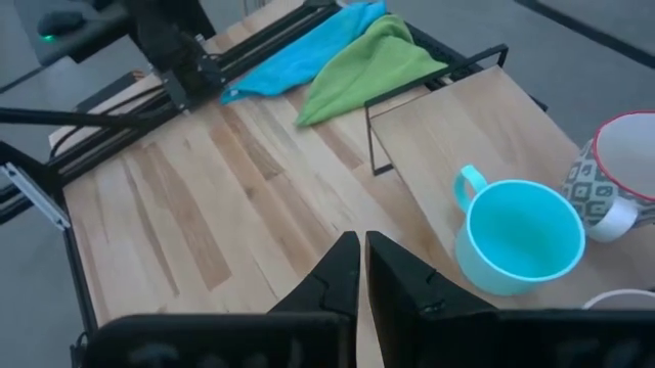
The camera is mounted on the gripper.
The arm's lateral step to align the jaws with the cyan mug is 17.0 cm to the right.
Looking through the camera, the cyan mug is about 31.8 cm away.
